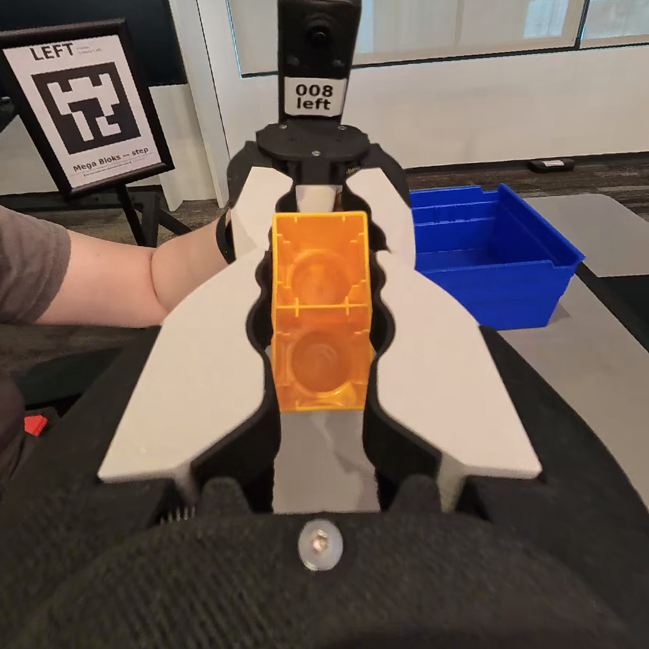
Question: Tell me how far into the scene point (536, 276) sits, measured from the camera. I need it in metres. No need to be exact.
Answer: 0.40 metres

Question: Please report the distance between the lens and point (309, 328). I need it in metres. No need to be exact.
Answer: 0.13 metres

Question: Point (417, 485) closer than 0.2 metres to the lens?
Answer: yep

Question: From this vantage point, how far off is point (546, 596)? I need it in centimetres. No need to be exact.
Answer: 5 centimetres

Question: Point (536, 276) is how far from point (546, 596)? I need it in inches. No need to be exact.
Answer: 16 inches

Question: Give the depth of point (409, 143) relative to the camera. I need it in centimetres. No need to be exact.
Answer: 271 centimetres

